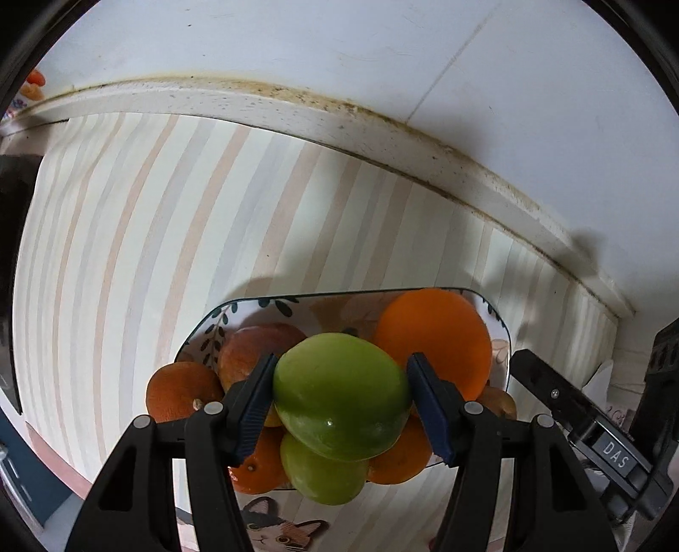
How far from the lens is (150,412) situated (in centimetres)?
10.7

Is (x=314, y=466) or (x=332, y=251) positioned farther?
(x=332, y=251)

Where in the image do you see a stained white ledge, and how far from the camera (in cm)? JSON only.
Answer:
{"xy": [381, 131], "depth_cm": 15.8}

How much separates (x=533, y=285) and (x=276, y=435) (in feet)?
0.93

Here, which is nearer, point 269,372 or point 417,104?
point 269,372

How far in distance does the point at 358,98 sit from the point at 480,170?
0.353 ft

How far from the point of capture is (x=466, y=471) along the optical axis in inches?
1.78

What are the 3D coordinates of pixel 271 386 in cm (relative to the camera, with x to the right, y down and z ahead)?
(-2.9, 4.1, 10.0)

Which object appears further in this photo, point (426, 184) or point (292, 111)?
point (426, 184)

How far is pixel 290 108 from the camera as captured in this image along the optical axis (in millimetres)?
153

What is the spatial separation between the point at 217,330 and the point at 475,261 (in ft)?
0.72

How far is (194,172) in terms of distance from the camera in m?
0.17

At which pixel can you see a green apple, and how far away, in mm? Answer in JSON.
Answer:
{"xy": [340, 395], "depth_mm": 87}

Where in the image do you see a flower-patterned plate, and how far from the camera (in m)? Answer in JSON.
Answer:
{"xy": [237, 312], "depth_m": 0.159}

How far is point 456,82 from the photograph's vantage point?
0.10 m

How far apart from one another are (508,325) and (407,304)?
155 millimetres

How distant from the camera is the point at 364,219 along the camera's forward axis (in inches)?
7.80

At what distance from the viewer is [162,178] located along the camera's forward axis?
0.17 m

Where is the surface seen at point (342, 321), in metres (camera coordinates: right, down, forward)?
(0.001, 0.024, 0.183)

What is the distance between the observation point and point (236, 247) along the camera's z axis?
18.3 cm
